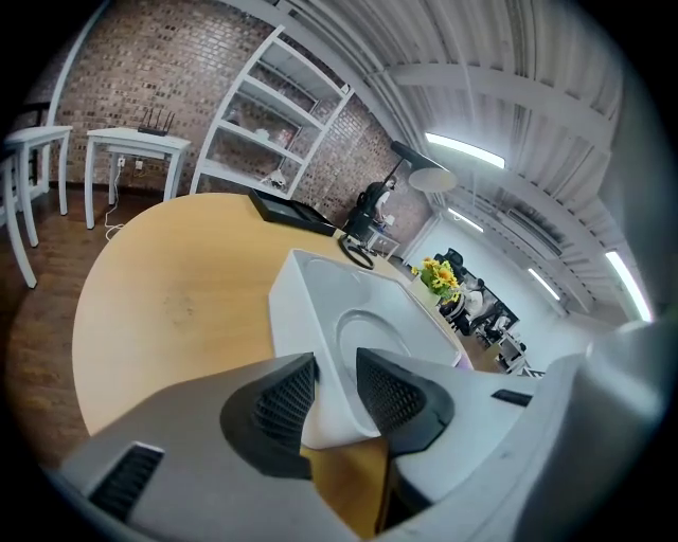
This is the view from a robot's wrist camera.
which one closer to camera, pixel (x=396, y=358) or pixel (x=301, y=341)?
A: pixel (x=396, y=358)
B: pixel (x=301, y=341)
A: pixel (x=396, y=358)
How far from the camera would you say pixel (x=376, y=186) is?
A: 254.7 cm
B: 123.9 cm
A: 254.7 cm
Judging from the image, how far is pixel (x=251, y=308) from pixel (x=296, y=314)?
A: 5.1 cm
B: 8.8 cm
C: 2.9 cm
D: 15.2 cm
B: 8.8 cm
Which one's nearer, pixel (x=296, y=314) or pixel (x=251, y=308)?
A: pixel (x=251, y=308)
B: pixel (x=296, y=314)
B: pixel (x=296, y=314)
